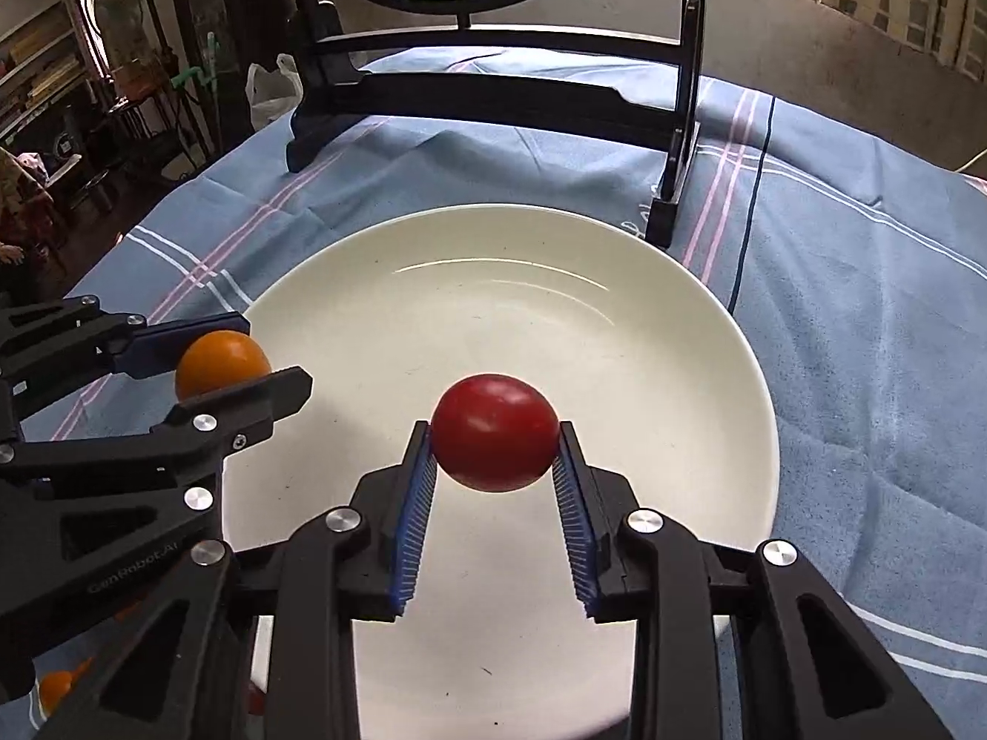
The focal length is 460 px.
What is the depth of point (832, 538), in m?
0.137
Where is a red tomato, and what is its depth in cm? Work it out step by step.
Pixel: (493, 428)
Edge pixels: (431, 433), (558, 433)
Size in pixels = 558 - 431 = 127 px
Real size ≈ 3.1 cm
Depth = focal length · real size / size in pixels = 460 · 3.1 / 127 = 11.2 cm
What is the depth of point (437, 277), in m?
0.250
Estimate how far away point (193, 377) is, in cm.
12.9
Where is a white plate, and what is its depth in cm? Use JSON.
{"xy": [493, 663], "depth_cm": 12.6}
